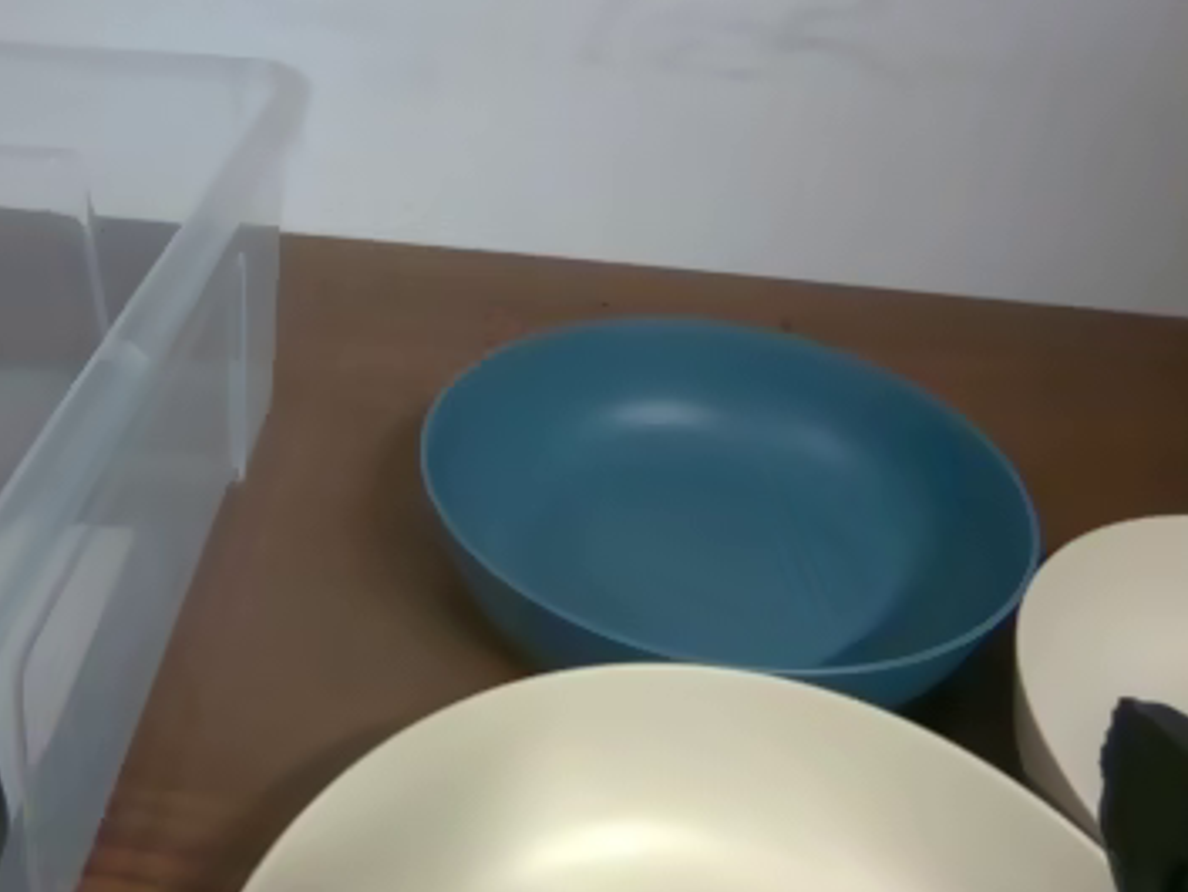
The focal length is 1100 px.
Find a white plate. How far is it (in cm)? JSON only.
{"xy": [644, 822], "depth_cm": 28.1}
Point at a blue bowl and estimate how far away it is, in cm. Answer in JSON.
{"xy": [718, 503], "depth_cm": 42.1}
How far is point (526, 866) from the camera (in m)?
0.271
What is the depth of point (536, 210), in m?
0.619
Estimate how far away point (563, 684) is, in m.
0.272
